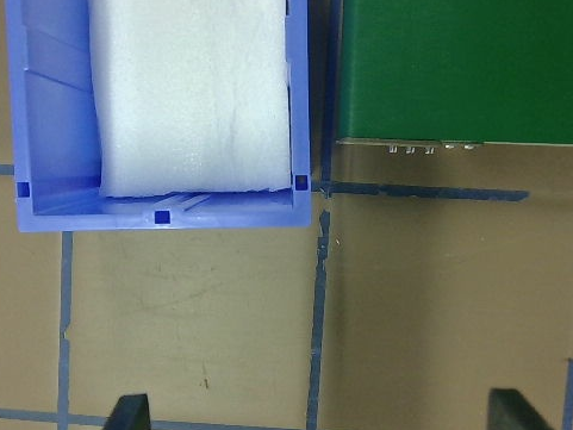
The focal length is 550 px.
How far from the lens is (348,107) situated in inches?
16.94

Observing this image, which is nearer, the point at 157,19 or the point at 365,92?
the point at 365,92

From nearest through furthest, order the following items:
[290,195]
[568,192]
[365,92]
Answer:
[365,92] < [290,195] < [568,192]

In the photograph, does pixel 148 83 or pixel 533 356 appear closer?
pixel 148 83

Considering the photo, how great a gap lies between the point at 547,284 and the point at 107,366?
0.421m

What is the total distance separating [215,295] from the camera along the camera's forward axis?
521mm

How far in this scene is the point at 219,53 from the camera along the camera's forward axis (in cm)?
46.6

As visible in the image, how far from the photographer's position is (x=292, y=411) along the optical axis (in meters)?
0.531

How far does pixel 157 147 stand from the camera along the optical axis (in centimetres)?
47.3

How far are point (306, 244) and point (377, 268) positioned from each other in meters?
0.069

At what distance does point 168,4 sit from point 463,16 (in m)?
0.240

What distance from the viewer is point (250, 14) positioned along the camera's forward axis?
463 millimetres

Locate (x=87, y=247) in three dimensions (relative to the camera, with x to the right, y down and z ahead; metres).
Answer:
(-0.188, 0.030, 0.518)

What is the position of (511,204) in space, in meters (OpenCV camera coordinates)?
(0.205, -0.010, 0.510)

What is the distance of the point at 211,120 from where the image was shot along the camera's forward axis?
0.471m

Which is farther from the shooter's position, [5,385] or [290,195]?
[5,385]

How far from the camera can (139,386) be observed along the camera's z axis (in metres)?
0.531

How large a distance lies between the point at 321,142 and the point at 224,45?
0.121 meters

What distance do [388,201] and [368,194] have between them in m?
0.020

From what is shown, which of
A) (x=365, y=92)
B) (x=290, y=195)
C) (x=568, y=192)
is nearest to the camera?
(x=365, y=92)

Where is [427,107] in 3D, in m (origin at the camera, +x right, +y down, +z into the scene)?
(0.108, -0.083, 0.429)

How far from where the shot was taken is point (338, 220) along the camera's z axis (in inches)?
20.21

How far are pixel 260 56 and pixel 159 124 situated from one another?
10.4 cm
